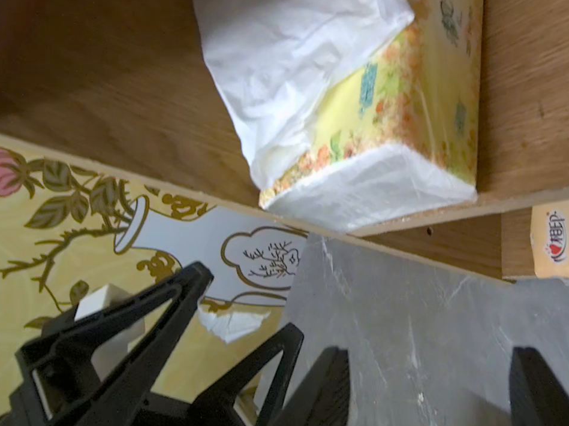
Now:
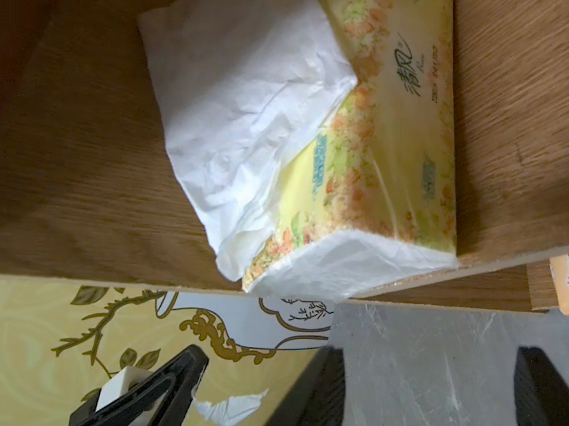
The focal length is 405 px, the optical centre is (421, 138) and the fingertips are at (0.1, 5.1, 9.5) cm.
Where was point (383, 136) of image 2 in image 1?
[428, 72]
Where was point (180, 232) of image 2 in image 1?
[204, 143]
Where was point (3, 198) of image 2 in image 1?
[45, 74]
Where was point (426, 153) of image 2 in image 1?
[460, 97]
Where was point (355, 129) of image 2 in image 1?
[406, 61]
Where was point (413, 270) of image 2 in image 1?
[432, 201]
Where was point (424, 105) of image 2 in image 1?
[460, 55]
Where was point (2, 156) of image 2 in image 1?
[48, 34]
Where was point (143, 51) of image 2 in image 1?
out of view
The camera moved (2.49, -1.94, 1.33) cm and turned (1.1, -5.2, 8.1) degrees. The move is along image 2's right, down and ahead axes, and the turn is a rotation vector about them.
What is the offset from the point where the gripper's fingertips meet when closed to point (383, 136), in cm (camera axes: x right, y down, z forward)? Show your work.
Match in image 1: (428, 72)
Lens distortion: small
Corrected for the turn = (428, 72) rotated by (-1.1, 5.2, -8.1) degrees = (456, 77)
Parallax in x = 456 - 383 = 73 px
Pixels from centre = 456 - 421 = 35 px
Depth = (focal length * move right - pixels from centre * move ahead) / parallax = (405 * 2.49 - 35 * 1.33) / 73 = (1008.45 - 46.55) / 73 = 961.9 / 73 = 13.2 cm
Right of the camera = (x - centre x) * depth / focal length = (383 - 421) * 13.2 / 405 = -1.2 cm
Down from the camera = (y - centre y) * depth / focal length = (136 - 138) * 13.2 / 405 = -0.1 cm
From the fingertips = (right, down, depth) - fingertips = (-1.2, -0.1, 13.2) - (0.1, 5.1, 9.5) = (-1.3, -5.2, 3.7) cm
Between the fingers? no
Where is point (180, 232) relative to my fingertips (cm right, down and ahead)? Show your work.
Match in image 1: (204, 143)
Lens distortion: small
Corrected for the turn = (204, 143) rotated by (-1.1, 5.2, -8.1) degrees = (252, 177)
Parallax in x = 252 - 180 = 72 px
Pixels from centre = 252 - 421 = -169 px
Depth = (focal length * move right - pixels from centre * move ahead) / parallax = (405 * 2.49 - (-169) * 1.33) / 72 = (1008.45 - (-224.77)) / 72 = 1233.22 / 72 = 17.1 cm
Right of the camera ≈ -10.2 cm
Down from the camera ≈ 3.8 cm
From the fingertips = (right, down, depth) - fingertips = (-10.2, 3.8, 17.1) - (0.1, 5.1, 9.5) = (-10.3, -1.3, 7.6) cm
Between the fingers? no
